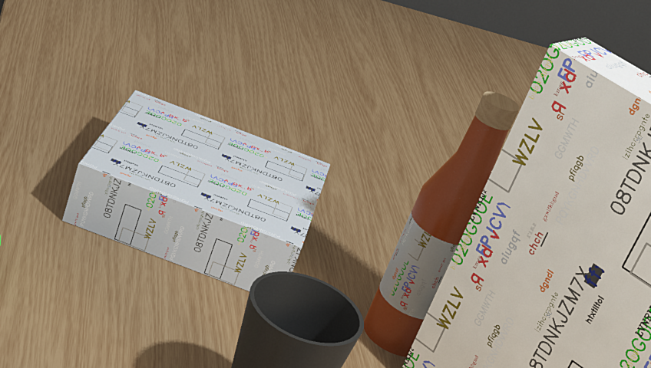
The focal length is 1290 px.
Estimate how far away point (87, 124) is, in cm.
123.5
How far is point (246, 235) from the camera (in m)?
1.057
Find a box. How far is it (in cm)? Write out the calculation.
Location: (196, 192)
Opposite edges: (88, 151), (305, 233)
Size in pixels = √((305 − 88)² + (233 − 151)²) = 232 px
True size ≈ 19.2 cm
Depth = focal length × true size / size in pixels = 1290 × 19.2 / 232 = 106.8 cm
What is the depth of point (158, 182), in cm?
106.5
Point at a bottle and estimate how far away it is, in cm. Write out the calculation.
Location: (437, 228)
Opposite edges: (380, 346), (496, 93)
Size in pixels = √((496 − 380)² + (346 − 93)²) = 278 px
True size ≈ 23.5 cm
Depth = focal length × true size / size in pixels = 1290 × 23.5 / 278 = 109.0 cm
